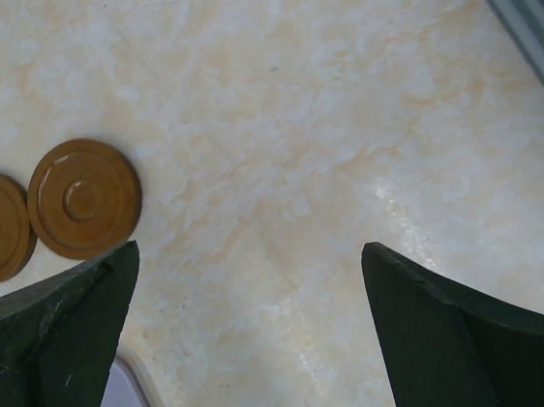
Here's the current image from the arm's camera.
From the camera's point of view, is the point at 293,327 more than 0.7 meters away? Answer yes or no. No
